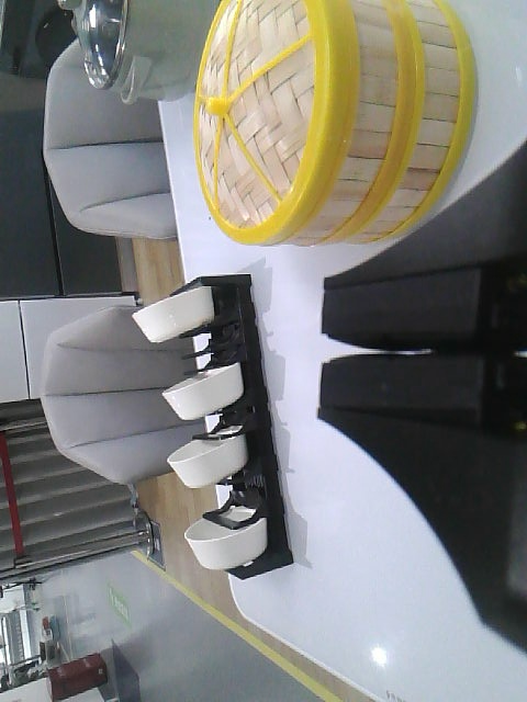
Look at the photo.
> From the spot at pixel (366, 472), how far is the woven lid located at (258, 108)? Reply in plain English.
Straight line: 15.0 in.
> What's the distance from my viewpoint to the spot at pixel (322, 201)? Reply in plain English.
16.4 in from the camera.
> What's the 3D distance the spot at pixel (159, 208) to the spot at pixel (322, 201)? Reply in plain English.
~27.8 in
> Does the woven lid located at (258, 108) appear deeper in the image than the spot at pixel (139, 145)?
no
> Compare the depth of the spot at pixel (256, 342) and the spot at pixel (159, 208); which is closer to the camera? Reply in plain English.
The spot at pixel (256, 342) is nearer.
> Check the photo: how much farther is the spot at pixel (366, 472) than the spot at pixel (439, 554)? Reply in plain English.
The gap is 3.2 in.
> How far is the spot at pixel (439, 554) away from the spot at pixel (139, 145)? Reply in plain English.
It's about 38.6 in.
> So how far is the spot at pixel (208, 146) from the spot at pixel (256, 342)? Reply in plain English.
About 12.5 in apart.
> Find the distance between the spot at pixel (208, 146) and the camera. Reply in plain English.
Depth: 19.5 in.
